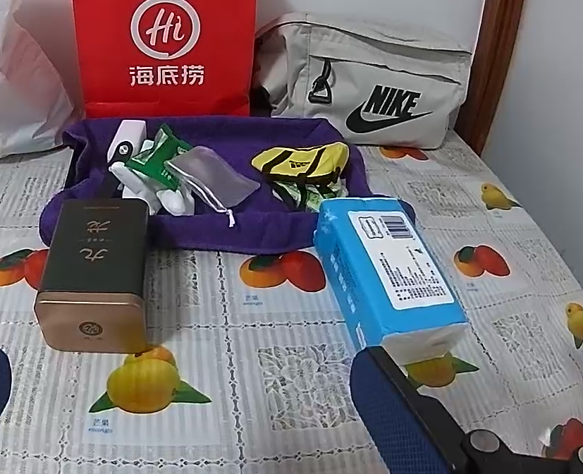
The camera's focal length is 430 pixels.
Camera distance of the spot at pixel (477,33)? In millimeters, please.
742 millimeters
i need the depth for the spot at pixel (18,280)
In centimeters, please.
33.7 centimeters
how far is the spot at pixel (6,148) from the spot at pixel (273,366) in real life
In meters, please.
0.409 meters
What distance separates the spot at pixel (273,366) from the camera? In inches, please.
13.2 inches
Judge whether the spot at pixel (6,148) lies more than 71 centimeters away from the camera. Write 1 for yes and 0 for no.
0
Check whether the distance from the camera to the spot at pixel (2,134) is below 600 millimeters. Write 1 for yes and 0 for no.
1
